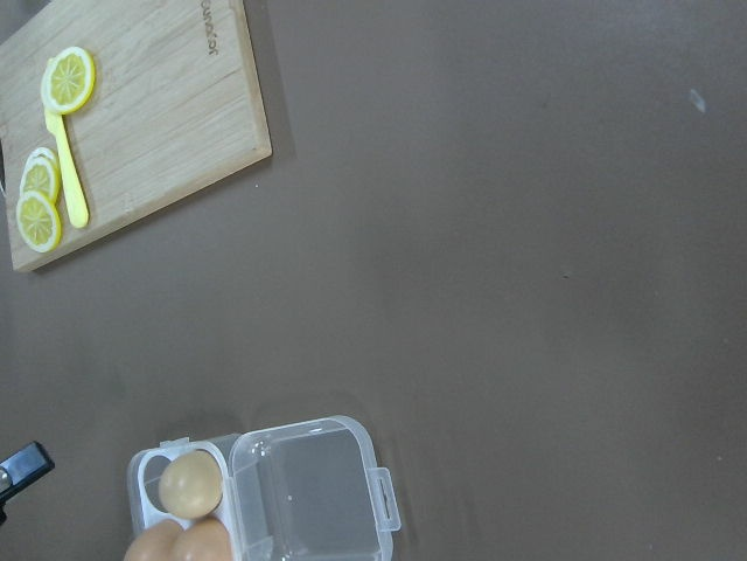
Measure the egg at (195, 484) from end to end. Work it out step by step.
Actual size ≈ 3.9 cm
Edge pixels: (159, 484), (221, 484)
Size in pixels = 221 - 159 = 62 px
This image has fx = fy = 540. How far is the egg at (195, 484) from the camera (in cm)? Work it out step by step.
Distance from the camera = focal length × actual size / size in pixels = 540 × 3.9 / 62 = 34.0 cm
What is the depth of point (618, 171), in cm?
28.0
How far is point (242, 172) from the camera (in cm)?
40.9
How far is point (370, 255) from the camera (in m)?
0.35
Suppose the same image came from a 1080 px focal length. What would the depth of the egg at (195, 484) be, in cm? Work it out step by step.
Distance from the camera = focal length × actual size / size in pixels = 1080 × 3.9 / 62 = 67.9 cm
